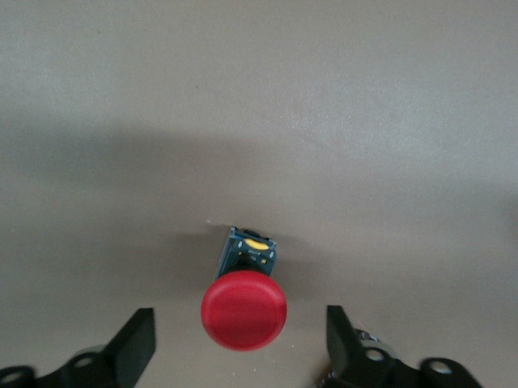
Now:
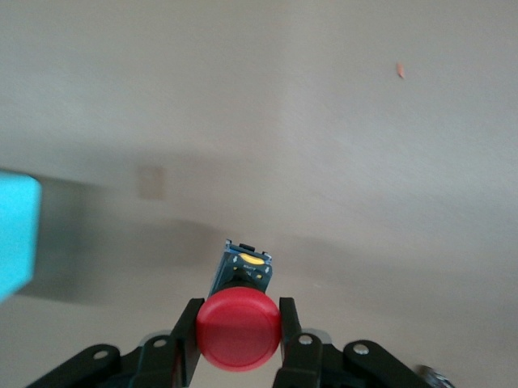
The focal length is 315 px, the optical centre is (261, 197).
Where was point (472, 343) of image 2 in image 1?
[417, 298]
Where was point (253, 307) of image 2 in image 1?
moved
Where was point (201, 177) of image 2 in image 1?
[23, 54]
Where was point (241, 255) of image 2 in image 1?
moved
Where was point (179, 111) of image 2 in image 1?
out of view
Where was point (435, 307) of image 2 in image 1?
[369, 251]
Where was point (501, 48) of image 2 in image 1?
out of view
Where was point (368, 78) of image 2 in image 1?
out of view
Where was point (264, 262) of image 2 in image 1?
moved
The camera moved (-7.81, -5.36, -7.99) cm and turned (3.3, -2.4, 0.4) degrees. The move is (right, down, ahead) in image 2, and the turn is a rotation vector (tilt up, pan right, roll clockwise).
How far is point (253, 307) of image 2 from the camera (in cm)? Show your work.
In image 1: it moved, so can't triangulate
Estimated depth ≈ 13.4 cm
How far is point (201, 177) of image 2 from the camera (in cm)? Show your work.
In image 1: (23, 54)
Lens distortion: small
Corrected for the turn = (23, 54) rotated by (-3.3, 2.4, -0.4) degrees = (47, 81)
Shift in x = 47 − 201 = -154 px
Pixels from centre = 47 − 261 = -214 px
Depth = (focal length × move right − pixels from centre × move ahead) ÷ shift = (315 × (-7.81) − (-214) × (-7.99)) ÷ (-154) = (-2460.15 − 1709.86) ÷ (-154) = -4170.01 ÷ (-154) = 27.1 cm
